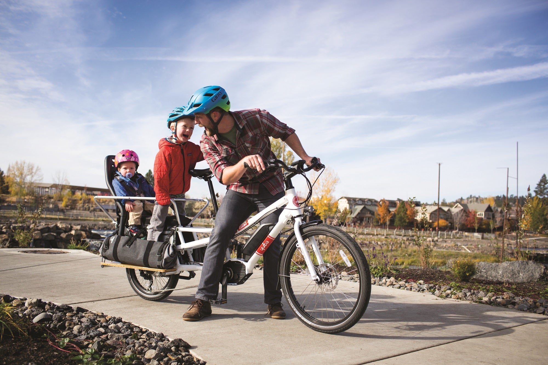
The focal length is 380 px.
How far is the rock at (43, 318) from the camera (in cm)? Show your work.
Edge pixels: (32, 320), (51, 316)
Real span ≈ 14.8 cm
Span in pixels = √((51 − 32)² + (320 − 316)²) = 19 px
Distance = focal length × real span / span in pixels = 380 × 14.8 / 19 = 296.0 cm
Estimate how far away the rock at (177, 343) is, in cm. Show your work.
Edge pixels: (166, 345), (190, 345)
Real span ≈ 16.3 cm
Span in pixels = 190 − 166 = 24 px
Distance = focal length × real span / span in pixels = 380 × 16.3 / 24 = 258.1 cm
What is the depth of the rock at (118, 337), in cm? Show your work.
Edge pixels: (108, 336), (128, 336)
Real span ≈ 14.1 cm
Span in pixels = 128 − 108 = 20 px
Distance = focal length × real span / span in pixels = 380 × 14.1 / 20 = 267.9 cm
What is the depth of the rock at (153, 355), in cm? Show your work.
Edge pixels: (145, 353), (163, 356)
Real span ≈ 11.1 cm
Span in pixels = √((163 − 145)² + (356 − 353)²) = 18 px
Distance = focal length × real span / span in pixels = 380 × 11.1 / 18 = 234.3 cm
